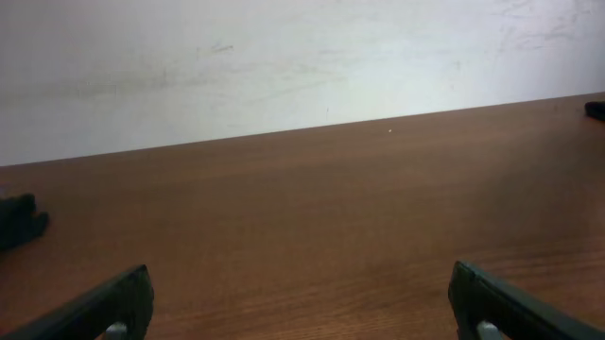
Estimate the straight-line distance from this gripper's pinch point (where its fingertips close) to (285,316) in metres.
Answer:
0.20

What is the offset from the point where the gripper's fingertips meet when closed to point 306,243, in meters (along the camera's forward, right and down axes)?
(0.250, 0.004, 0.048)

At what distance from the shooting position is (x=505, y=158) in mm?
471

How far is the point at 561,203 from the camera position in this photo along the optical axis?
1.214 ft

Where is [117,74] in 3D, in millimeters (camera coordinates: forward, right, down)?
(534, -326, -170)

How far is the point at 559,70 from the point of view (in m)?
0.65

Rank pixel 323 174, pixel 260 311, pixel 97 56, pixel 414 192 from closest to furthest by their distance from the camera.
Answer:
pixel 260 311 < pixel 414 192 < pixel 323 174 < pixel 97 56

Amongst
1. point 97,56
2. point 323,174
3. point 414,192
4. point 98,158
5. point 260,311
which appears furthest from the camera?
point 98,158

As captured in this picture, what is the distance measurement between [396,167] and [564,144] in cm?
28.7

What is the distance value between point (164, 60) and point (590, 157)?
69.9cm

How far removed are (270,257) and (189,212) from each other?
147 mm

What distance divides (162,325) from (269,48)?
458 millimetres

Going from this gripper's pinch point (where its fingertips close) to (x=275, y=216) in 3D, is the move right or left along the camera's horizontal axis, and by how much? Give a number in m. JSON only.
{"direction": "left", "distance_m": 0.035}

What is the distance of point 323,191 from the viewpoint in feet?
1.41

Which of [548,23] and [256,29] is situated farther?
[548,23]

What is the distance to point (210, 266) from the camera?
0.33 m

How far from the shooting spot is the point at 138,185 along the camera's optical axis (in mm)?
482

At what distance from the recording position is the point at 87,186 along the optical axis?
49.2cm

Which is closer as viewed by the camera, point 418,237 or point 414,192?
point 418,237

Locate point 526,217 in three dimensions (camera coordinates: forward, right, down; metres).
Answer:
(0.353, 0.258, 0.054)

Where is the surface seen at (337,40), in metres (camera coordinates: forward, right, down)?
(0.557, 0.062, -0.238)

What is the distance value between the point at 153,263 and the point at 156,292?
4.2cm

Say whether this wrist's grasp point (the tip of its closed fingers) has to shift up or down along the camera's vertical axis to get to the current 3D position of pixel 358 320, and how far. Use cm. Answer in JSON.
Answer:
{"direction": "down", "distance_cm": 9.4}

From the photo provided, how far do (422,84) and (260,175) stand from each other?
0.38 meters

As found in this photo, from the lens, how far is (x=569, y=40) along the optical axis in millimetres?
616

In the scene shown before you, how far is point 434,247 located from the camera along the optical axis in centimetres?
32.5
